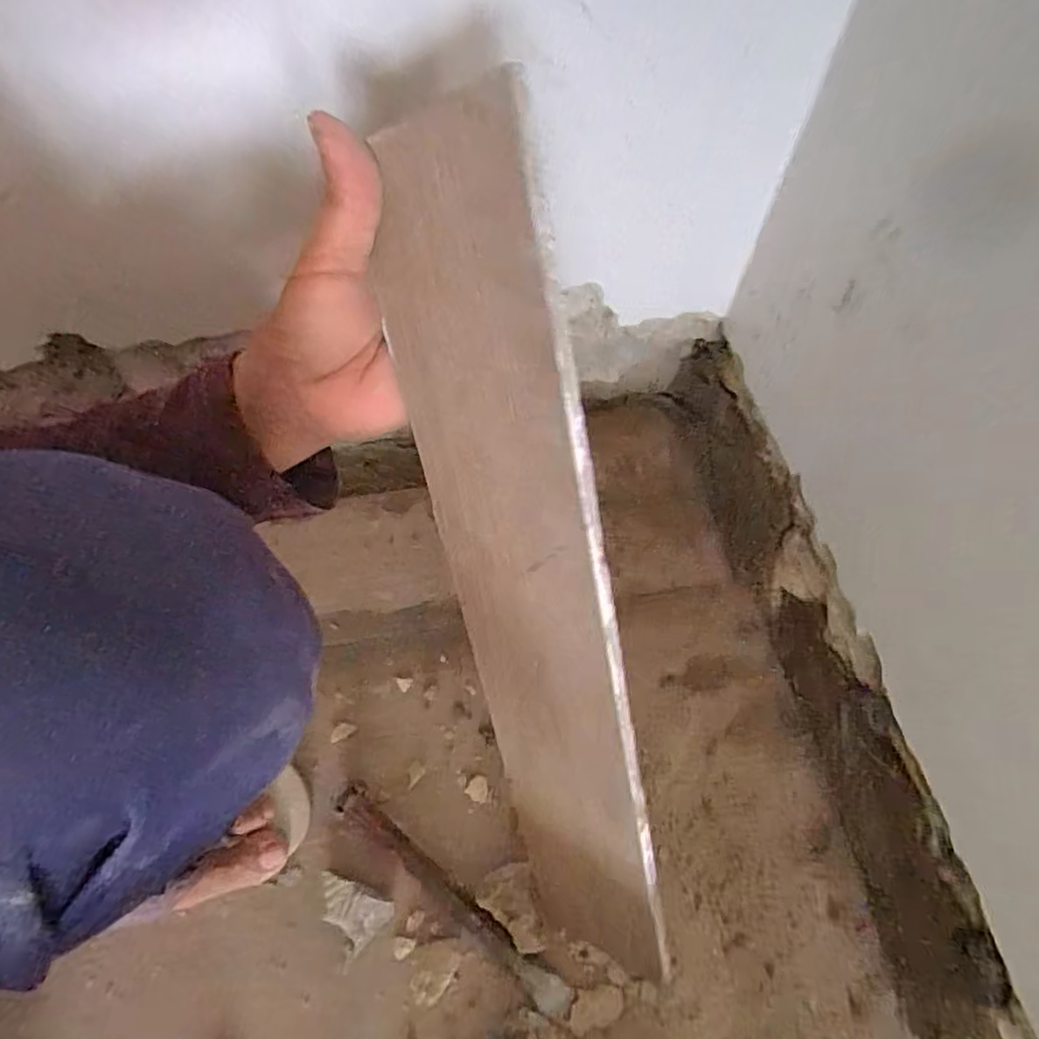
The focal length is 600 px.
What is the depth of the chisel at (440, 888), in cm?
41.4
